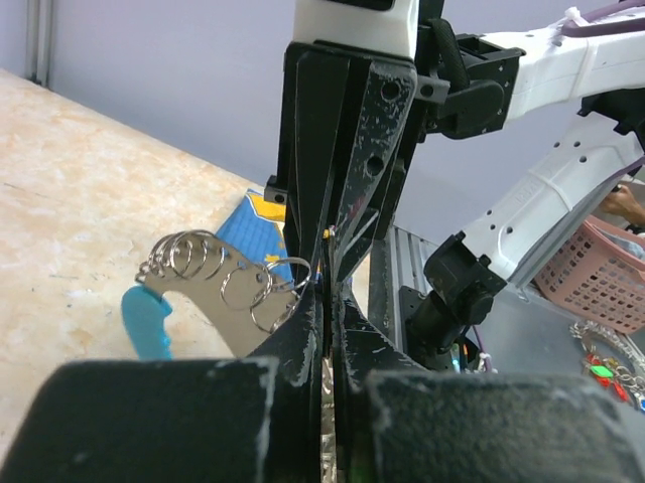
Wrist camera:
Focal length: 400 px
In camera coordinates, the point at (x=214, y=51) has a depth of 680 mm.
In camera coordinates, the point at (x=507, y=370) has a depth of 33 mm.
In camera coordinates, the point at (x=115, y=196) has a depth of 516 mm.
In camera coordinates, the point at (x=384, y=274) has a depth of 671 mm.
